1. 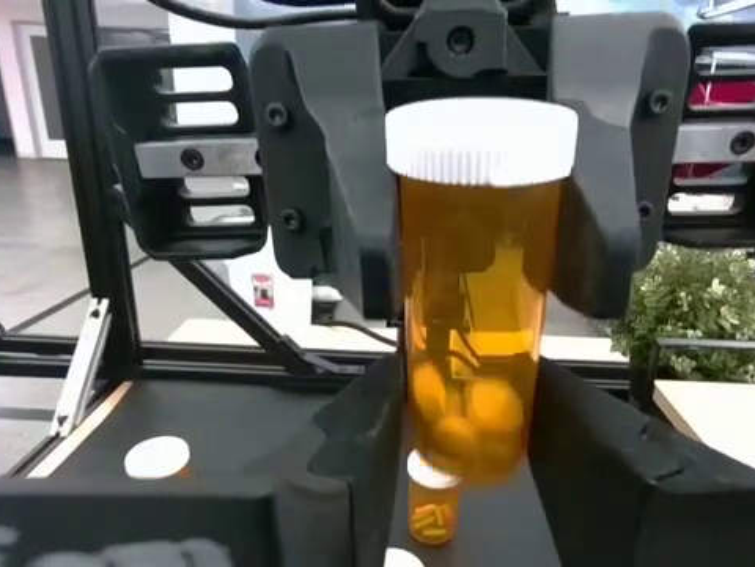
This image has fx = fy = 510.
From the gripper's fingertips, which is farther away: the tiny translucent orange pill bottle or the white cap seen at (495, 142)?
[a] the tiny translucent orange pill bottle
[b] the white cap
[a]
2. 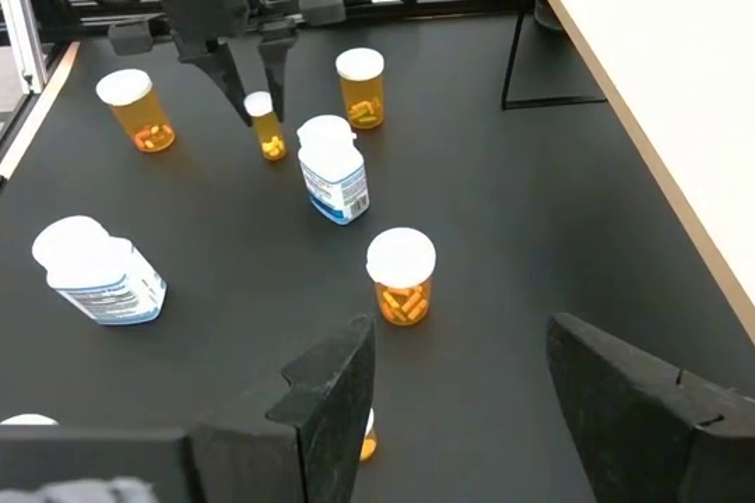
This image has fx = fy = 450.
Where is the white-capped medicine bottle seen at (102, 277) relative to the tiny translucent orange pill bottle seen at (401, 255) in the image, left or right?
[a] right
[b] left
[b]
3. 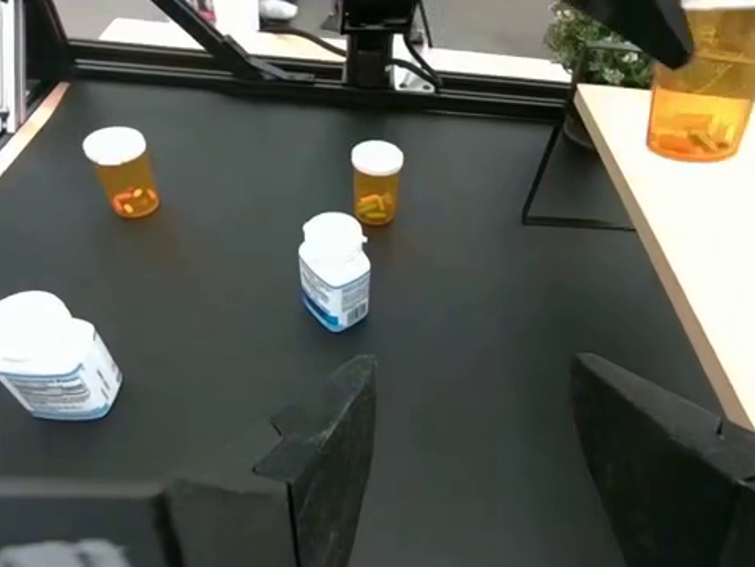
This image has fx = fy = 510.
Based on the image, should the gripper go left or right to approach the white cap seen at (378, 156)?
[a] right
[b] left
[b]
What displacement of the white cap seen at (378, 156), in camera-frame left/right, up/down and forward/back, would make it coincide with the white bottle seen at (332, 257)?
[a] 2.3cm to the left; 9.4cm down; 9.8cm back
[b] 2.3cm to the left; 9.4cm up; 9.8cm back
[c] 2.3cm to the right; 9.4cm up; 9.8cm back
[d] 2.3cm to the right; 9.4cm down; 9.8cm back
[a]
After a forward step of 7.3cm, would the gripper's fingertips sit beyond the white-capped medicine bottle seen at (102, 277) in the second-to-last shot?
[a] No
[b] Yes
[a]
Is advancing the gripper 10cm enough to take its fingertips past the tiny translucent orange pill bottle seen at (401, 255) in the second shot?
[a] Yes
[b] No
[b]
